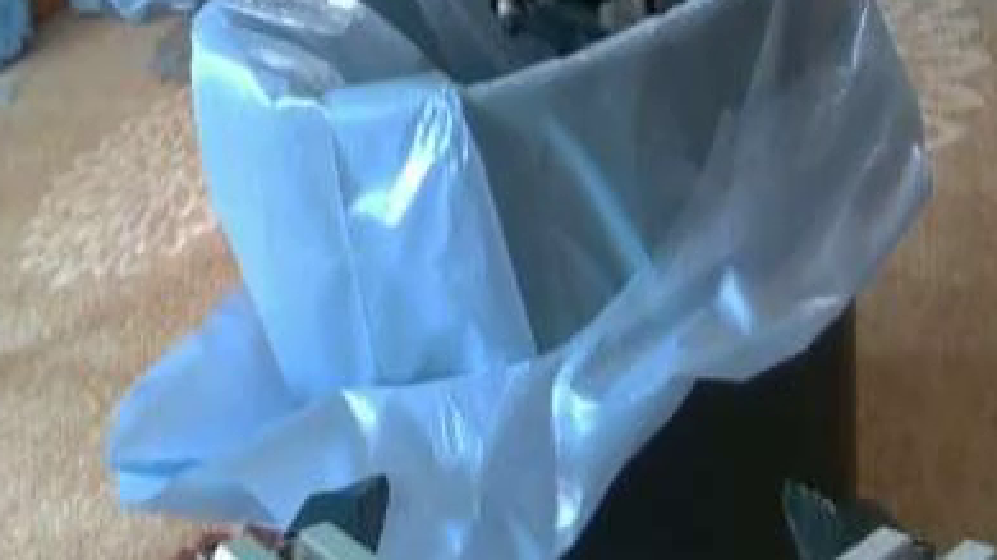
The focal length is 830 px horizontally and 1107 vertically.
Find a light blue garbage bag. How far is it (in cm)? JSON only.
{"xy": [504, 244], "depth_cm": 20.7}
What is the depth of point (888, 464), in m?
0.43
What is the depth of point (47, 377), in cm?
66.8
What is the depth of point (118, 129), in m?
0.99
